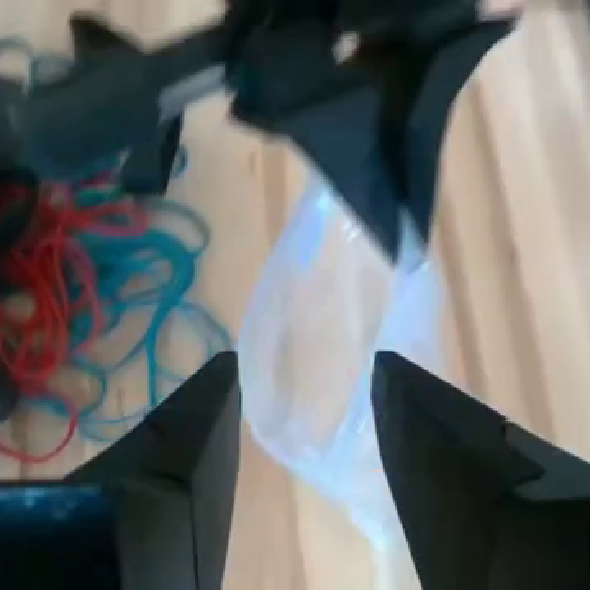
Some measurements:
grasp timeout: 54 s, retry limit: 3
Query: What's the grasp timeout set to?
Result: 54 s
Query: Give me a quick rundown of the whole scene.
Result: Dark gripper jaws come in from the bottom edge, and another black gripper-like tool reaches in from the top over a thin, translucent whitish item. Tangled red and blue strands lie on the left. The background is light wood, and the image is fairly blurry.
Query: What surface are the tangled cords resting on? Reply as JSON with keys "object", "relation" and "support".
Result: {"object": "tangled cords", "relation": "on", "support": "wooden surface"}
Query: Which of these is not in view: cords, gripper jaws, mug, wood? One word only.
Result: mug
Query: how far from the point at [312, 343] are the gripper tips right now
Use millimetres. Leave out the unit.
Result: 182
